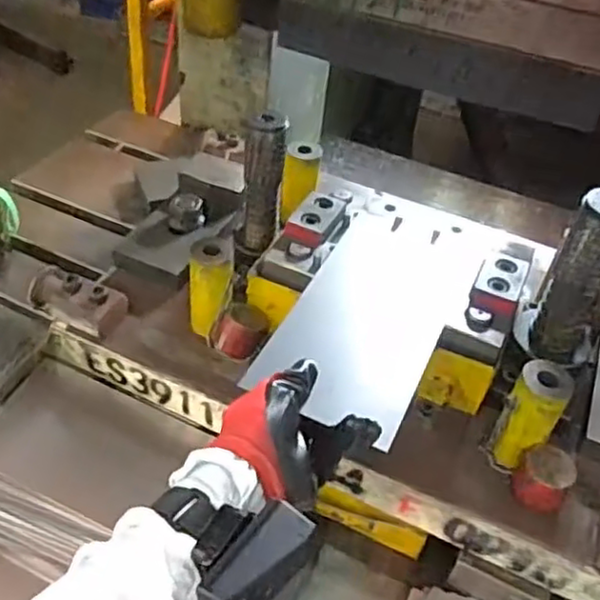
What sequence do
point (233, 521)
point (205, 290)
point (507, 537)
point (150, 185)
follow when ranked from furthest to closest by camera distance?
point (150, 185) → point (205, 290) → point (507, 537) → point (233, 521)

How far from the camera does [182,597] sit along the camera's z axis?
0.34 m

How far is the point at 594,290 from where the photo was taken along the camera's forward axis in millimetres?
565

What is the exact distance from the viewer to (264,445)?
0.43 meters

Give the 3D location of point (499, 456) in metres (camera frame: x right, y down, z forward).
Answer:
(0.166, 0.130, 0.578)

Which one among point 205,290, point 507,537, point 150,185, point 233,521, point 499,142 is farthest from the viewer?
point 499,142

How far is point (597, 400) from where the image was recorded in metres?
0.63

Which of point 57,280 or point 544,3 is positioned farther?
point 57,280

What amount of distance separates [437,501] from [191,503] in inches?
10.08

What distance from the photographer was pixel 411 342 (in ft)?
1.87

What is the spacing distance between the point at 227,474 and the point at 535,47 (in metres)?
0.31

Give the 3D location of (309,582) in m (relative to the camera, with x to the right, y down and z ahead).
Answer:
(0.008, 0.257, 0.628)

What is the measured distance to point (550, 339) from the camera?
62.6 centimetres

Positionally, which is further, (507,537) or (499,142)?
(499,142)

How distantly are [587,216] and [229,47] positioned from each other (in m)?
0.73

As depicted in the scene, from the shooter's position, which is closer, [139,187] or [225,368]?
[225,368]

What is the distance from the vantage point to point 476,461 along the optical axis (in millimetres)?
593

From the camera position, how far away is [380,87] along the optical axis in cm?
200.1

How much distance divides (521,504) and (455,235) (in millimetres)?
256

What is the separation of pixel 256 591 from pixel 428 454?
0.28 meters

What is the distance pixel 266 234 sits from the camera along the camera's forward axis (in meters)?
0.70

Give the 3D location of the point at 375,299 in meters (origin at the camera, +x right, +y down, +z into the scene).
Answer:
(0.066, -0.001, 0.602)

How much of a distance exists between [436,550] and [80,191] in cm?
71.9
